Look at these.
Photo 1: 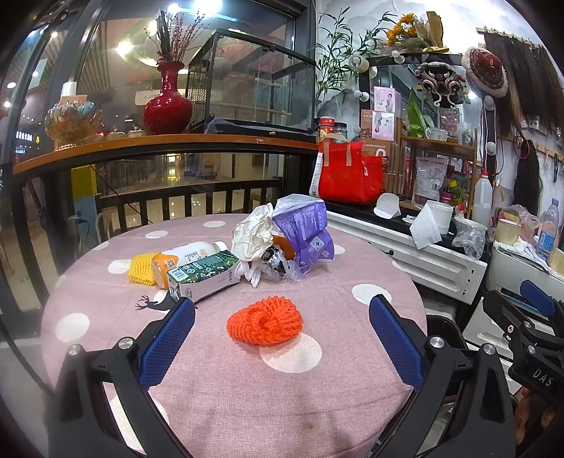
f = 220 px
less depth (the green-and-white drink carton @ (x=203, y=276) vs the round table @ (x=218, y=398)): The round table
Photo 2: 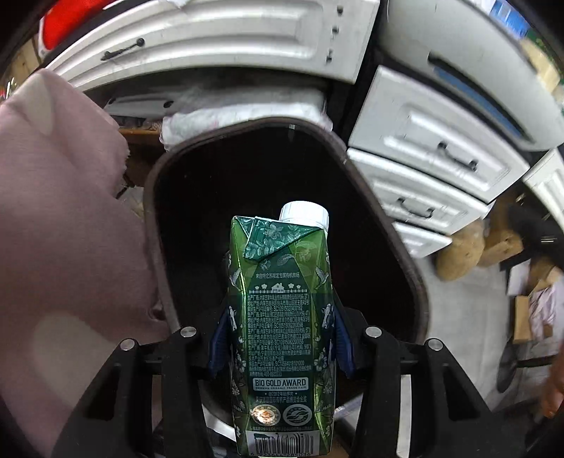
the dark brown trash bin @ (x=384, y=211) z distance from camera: 18.6 cm
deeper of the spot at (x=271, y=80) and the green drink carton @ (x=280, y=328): The spot at (x=271, y=80)
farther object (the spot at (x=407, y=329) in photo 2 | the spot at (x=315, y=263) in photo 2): The spot at (x=407, y=329) in photo 2
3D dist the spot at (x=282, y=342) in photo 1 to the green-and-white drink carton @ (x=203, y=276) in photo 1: 14.1 cm
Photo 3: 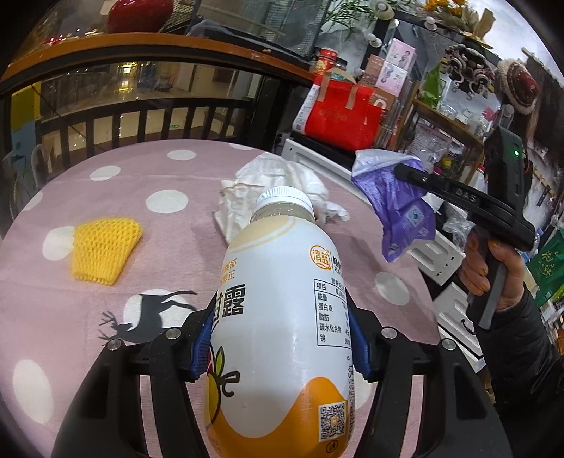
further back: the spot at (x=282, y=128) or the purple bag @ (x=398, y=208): The spot at (x=282, y=128)
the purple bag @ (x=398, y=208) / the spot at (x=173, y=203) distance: 31.2 cm
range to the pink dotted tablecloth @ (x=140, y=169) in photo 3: 35.0 cm
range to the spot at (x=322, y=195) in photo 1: 92.4 cm
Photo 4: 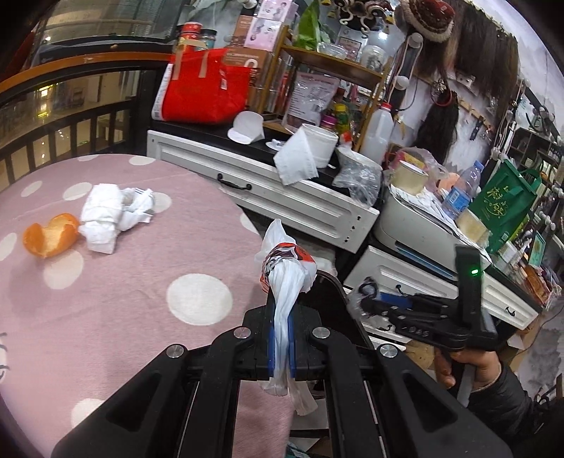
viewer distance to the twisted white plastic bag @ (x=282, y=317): 8.7 cm
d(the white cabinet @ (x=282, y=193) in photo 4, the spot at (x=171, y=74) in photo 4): 55.7 cm
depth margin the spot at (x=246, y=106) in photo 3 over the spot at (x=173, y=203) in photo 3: 88.8 cm
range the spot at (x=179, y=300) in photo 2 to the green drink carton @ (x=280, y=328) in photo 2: 11.3 cm
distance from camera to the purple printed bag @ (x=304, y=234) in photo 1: 35.6 cm
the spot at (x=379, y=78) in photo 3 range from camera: 67.0 cm
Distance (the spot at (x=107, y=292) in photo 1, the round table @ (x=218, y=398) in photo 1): 27.6 cm
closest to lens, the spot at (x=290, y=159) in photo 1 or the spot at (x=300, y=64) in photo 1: The spot at (x=300, y=64) in photo 1
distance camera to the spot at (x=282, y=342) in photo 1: 23.7 cm
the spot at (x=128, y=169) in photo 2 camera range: 62.3 cm
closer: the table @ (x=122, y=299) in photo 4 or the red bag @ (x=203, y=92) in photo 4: The table
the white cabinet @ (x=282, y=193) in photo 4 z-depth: 56.1 cm
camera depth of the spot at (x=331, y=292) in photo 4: 52.8 cm
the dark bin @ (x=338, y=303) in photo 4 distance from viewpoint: 50.3 cm
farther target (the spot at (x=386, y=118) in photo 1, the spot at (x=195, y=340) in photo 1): The spot at (x=386, y=118) in photo 1
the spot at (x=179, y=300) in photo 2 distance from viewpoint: 15.5 cm
